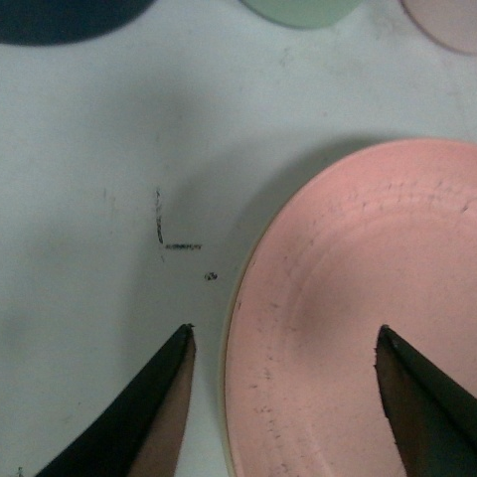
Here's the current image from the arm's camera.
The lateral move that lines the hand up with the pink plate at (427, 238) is 9 cm to the right.
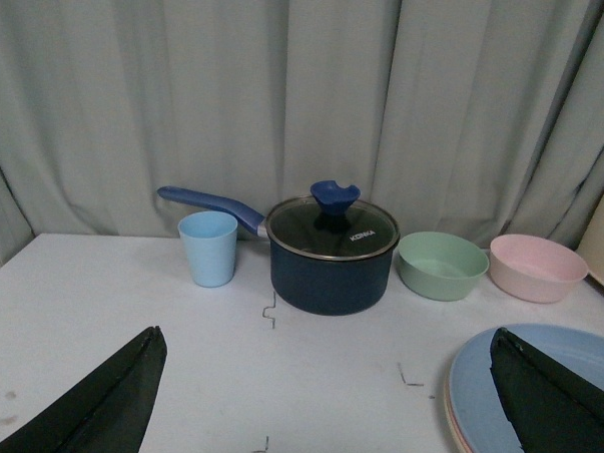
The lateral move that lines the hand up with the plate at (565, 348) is 29 cm to the right.
